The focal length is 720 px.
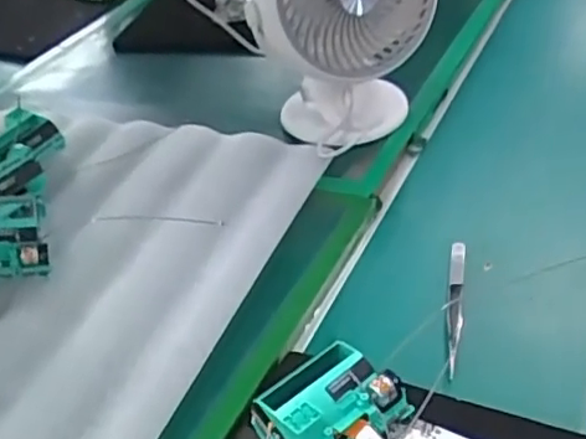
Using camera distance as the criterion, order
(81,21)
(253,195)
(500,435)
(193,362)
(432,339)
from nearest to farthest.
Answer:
1. (500,435)
2. (193,362)
3. (253,195)
4. (432,339)
5. (81,21)

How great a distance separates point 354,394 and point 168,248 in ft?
0.70

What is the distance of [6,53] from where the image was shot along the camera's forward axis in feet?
3.09

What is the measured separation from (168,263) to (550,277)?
68.6 cm

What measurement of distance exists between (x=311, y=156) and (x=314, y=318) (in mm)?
177

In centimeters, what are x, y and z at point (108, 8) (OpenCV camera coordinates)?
(-26.2, -30.0, 104.0)

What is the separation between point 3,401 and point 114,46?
20.77 inches

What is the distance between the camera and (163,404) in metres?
0.42

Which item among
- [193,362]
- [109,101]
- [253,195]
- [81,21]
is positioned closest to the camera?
[193,362]

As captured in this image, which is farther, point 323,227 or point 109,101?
point 109,101

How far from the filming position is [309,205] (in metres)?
0.57

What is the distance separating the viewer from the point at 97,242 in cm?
54.6

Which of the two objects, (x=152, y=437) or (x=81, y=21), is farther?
(x=81, y=21)

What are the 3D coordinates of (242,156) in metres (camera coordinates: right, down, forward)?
(-0.043, -0.054, 0.627)

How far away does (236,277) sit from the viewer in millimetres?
509

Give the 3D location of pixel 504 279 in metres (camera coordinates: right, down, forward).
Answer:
(0.297, 0.085, 0.995)

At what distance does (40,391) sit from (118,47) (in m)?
0.52

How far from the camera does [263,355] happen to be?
0.46 meters

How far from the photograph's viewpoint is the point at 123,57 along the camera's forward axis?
0.86 metres

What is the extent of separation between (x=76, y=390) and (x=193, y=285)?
0.11 metres

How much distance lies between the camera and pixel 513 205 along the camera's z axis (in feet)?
3.14

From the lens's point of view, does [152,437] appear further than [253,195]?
No

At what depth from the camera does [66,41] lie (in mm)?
911
